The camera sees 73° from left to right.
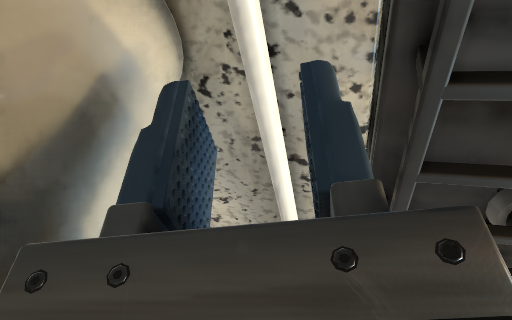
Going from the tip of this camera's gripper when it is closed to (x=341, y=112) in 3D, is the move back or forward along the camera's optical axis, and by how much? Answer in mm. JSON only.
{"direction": "back", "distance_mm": 36}

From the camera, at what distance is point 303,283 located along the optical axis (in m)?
0.060

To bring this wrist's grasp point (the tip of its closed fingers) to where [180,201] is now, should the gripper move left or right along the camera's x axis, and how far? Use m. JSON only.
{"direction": "left", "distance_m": 0.020}

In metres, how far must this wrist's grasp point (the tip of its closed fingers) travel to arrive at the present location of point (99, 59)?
0.067

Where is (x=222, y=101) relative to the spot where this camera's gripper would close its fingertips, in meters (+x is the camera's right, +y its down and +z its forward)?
(-0.022, -0.022, 0.105)

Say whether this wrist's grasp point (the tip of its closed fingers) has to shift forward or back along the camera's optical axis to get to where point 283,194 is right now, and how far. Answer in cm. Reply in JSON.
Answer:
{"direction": "forward", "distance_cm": 14.0}

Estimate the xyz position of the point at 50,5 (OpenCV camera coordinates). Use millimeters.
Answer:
(-78, -58, 130)

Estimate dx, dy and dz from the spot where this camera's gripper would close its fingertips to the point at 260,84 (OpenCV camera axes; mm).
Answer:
(3, -22, 52)

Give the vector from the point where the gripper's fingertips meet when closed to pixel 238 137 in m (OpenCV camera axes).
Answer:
(-0.012, 0.001, 0.131)

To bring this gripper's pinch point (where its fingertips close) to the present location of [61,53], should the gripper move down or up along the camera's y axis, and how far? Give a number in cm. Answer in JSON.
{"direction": "up", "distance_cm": 2.1}

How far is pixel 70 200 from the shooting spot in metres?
0.121

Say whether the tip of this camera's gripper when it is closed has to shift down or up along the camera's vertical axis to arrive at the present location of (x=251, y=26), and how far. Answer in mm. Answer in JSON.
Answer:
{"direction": "up", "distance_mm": 42}

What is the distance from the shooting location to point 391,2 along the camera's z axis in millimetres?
169

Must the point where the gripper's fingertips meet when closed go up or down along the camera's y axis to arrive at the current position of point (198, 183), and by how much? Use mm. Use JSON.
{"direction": "down", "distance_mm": 26}

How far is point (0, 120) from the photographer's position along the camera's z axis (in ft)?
0.343

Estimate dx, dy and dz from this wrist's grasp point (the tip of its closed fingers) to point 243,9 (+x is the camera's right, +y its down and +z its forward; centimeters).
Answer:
(-0.4, -4.7, 1.9)

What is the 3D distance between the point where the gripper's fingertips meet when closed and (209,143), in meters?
0.021

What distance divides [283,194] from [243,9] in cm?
15.4

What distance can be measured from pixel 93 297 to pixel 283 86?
172mm
